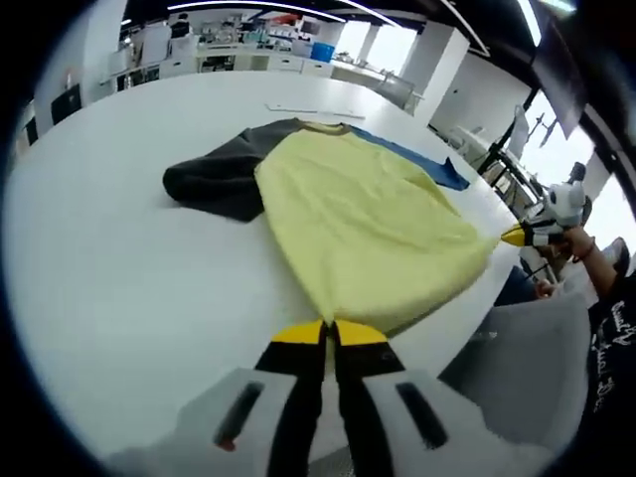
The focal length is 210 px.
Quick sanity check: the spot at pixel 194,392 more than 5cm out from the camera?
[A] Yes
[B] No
A
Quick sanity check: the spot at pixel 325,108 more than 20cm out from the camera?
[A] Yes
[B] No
A
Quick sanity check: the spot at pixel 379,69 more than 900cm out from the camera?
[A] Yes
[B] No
B
